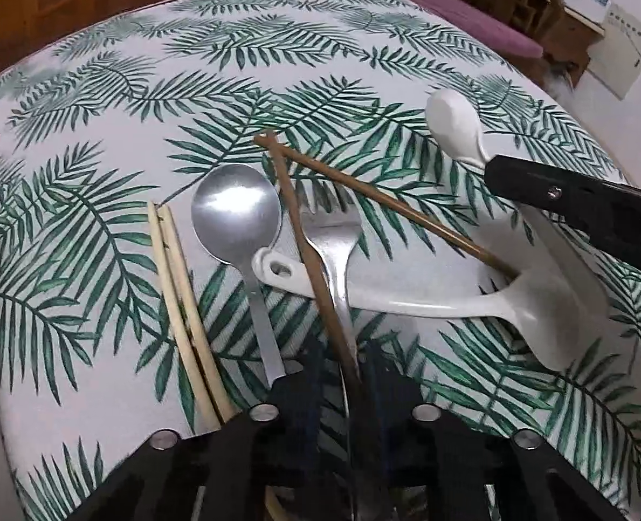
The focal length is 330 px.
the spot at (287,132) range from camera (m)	0.203
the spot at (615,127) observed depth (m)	1.028
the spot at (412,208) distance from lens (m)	0.175
